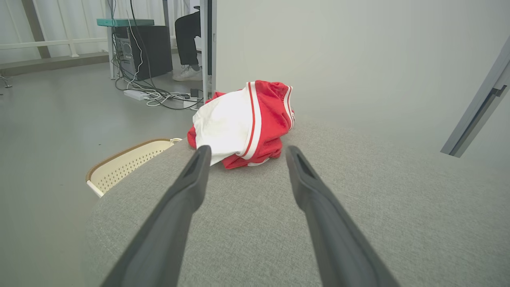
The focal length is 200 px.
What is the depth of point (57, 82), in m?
1.745
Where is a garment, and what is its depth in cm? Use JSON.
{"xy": [242, 124], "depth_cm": 29.7}
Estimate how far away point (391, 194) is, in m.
0.278
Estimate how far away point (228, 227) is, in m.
0.227
